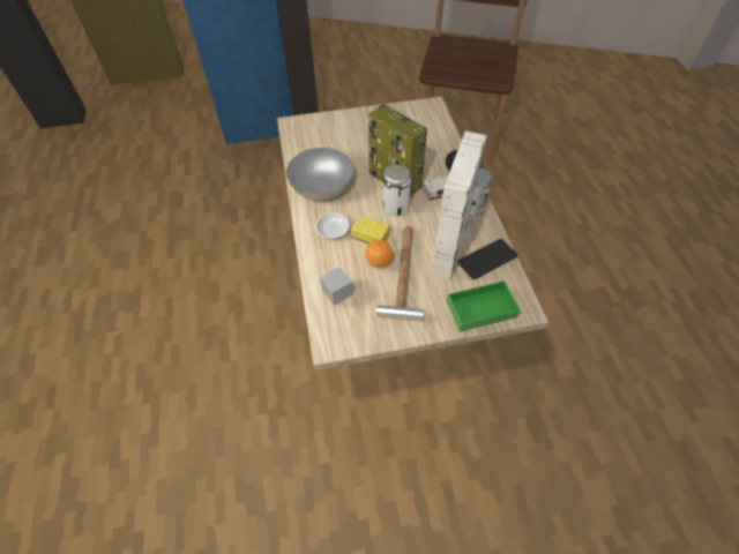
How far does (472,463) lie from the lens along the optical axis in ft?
5.828

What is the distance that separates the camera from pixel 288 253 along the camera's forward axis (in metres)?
2.339

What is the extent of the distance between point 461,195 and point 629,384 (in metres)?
1.350

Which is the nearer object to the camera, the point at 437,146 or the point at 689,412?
the point at 437,146

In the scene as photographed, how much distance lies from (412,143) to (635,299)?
1.430m

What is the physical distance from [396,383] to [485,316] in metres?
0.831

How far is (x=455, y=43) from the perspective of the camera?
2526mm

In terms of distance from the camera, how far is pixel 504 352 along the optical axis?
2.028m

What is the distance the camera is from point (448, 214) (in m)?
1.091

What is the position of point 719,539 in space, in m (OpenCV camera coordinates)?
(1.132, 0.848, 1.629)

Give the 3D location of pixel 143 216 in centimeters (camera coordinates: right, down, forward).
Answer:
(-111.2, -29.9, 248.4)

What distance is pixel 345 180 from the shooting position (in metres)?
1.459

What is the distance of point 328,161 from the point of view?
1.494 meters

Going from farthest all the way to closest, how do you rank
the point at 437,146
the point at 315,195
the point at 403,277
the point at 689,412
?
1. the point at 689,412
2. the point at 437,146
3. the point at 315,195
4. the point at 403,277

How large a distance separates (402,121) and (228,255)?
1.299 metres

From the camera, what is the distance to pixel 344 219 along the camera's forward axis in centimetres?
137.8

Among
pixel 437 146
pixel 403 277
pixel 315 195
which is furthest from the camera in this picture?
pixel 437 146

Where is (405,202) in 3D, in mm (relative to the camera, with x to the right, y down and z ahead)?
(99, -202, 1369)

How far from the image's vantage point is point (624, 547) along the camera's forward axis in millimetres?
1618

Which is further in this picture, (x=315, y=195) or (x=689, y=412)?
(x=689, y=412)

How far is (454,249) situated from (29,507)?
1677 millimetres

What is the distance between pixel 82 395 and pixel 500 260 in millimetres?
1655
